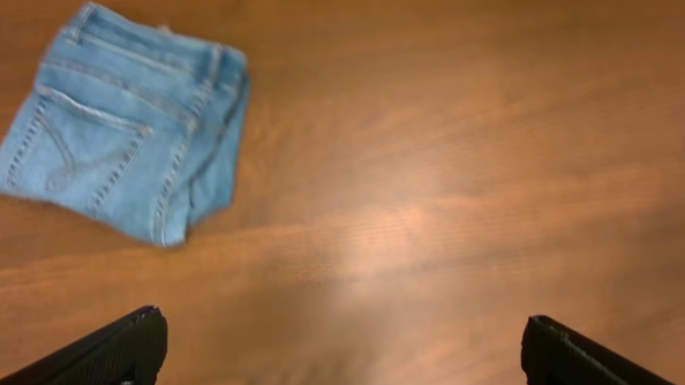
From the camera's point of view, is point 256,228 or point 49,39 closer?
point 256,228

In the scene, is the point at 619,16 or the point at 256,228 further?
the point at 619,16

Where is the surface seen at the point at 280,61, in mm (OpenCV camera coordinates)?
(-81, -172, 493)

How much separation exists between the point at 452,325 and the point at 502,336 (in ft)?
0.189

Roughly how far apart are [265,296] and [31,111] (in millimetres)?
332

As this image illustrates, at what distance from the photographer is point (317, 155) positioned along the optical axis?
465 mm

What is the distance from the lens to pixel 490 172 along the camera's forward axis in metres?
0.463

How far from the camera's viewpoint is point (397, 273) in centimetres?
43.4

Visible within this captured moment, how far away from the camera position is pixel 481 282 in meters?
0.433

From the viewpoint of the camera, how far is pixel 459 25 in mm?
509

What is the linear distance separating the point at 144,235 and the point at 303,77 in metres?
0.268

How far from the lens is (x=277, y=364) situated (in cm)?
41.0

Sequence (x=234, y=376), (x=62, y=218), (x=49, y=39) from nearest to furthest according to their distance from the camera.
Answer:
(x=234, y=376) < (x=62, y=218) < (x=49, y=39)

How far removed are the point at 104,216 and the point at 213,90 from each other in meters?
0.176

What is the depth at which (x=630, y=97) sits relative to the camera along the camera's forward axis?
488 mm

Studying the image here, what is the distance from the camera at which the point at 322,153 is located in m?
0.465

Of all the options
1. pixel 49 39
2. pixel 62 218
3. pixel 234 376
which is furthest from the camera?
pixel 49 39

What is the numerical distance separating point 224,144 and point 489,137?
12.88 inches

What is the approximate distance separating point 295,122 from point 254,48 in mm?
120

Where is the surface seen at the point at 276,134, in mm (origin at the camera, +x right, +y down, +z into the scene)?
(-83, -73, 471)

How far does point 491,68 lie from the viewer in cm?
49.5

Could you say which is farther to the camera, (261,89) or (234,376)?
(261,89)

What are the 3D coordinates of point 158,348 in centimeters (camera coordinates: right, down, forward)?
(-4.6, 3.9, 9.3)
